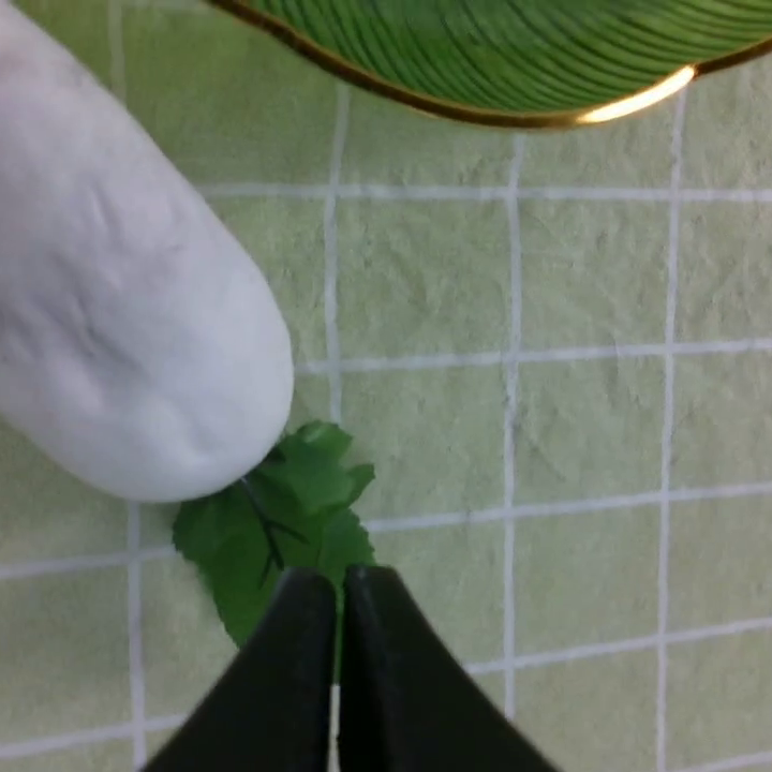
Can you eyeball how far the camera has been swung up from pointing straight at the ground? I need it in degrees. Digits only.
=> 24
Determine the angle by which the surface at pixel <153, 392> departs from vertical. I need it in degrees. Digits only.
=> 75
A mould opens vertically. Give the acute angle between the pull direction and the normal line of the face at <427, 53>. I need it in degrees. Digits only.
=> 41
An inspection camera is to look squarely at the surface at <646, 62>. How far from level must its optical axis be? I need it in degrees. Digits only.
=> 41
